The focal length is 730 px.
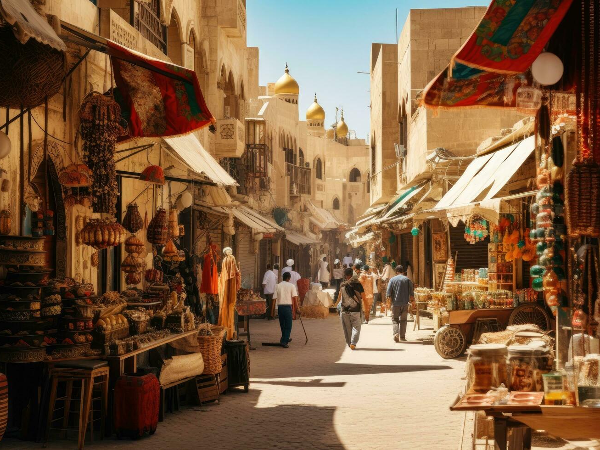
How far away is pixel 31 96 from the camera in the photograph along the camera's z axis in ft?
21.4

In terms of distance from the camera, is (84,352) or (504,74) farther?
(84,352)

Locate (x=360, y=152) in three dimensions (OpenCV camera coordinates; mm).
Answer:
(4925, -5876, 59643)

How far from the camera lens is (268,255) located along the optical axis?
2820 centimetres

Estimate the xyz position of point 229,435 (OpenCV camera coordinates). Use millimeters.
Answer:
(-673, 2018, 7060)

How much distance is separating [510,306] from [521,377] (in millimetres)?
7473

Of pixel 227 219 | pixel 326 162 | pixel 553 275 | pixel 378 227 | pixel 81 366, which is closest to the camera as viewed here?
pixel 553 275

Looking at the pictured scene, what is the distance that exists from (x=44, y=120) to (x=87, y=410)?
117 inches

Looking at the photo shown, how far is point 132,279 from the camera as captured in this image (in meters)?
9.70

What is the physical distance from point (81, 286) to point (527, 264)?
8.01m

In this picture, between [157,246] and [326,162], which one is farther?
[326,162]

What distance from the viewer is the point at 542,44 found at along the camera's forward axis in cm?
453

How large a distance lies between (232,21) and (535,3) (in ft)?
43.5

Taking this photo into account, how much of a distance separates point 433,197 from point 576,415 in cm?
1292

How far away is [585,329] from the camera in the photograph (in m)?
5.01

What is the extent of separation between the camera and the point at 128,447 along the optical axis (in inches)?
259

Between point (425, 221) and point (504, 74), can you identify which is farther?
point (425, 221)

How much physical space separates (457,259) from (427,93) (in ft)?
40.2

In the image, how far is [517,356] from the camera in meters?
4.70

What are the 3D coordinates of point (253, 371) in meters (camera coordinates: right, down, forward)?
(-0.70, 2.23, 11.19)

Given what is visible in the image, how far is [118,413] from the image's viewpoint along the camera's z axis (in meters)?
6.91

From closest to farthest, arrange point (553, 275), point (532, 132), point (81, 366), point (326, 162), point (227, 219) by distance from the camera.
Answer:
point (553, 275)
point (81, 366)
point (532, 132)
point (227, 219)
point (326, 162)

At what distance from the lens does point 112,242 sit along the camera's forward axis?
797cm
